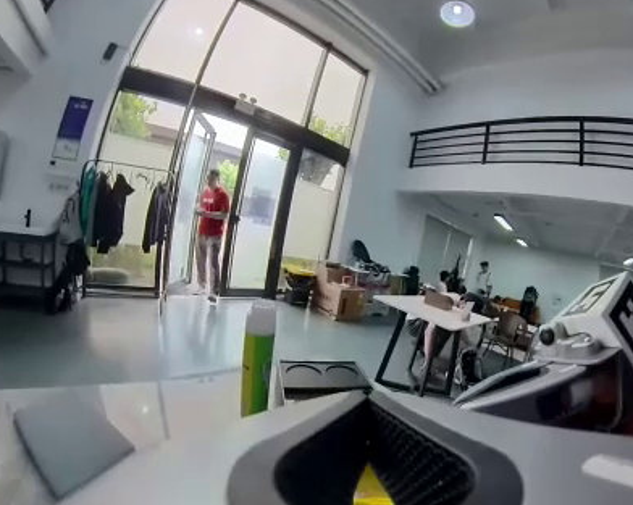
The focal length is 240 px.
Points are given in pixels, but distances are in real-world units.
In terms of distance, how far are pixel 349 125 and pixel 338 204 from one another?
4.940ft

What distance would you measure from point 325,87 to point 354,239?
2.72m

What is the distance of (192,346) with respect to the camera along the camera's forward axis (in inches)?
81.21

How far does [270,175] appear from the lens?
3643mm

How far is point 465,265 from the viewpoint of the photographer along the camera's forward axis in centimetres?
621.9

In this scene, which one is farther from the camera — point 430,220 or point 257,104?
point 430,220

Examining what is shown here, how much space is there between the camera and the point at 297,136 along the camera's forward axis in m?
3.68

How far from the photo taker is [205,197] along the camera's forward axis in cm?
322.5

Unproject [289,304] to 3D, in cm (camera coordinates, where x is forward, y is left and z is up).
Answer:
(382.8, 43.1, -81.0)

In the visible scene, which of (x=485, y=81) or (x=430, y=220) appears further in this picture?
(x=430, y=220)

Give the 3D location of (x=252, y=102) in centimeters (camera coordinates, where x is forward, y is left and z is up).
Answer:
(322.9, 95.5, 211.5)

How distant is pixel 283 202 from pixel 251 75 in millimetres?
1972

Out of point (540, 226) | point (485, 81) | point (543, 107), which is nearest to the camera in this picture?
point (543, 107)

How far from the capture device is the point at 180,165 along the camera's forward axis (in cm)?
295.8

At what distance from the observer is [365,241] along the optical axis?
4.45 meters

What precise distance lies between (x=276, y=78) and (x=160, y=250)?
9.738 feet

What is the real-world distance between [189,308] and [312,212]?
2.35 meters

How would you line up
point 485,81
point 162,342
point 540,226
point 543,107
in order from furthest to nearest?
point 540,226 > point 485,81 > point 543,107 > point 162,342

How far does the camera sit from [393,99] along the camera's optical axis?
423.7 centimetres

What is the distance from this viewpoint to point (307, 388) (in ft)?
1.48

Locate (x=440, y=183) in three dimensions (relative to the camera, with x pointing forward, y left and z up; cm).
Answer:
(386.8, -212.7, 126.8)

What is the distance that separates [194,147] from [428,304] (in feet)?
10.95
